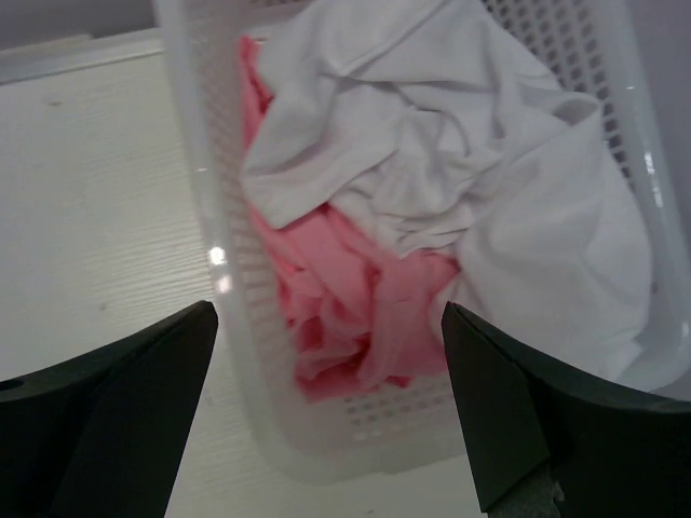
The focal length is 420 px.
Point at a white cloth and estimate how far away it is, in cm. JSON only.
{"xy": [414, 118], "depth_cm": 25.1}
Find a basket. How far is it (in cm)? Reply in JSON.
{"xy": [392, 431], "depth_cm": 23.8}
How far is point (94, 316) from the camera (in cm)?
30.8
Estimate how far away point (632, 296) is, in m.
0.247
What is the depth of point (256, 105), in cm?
26.7
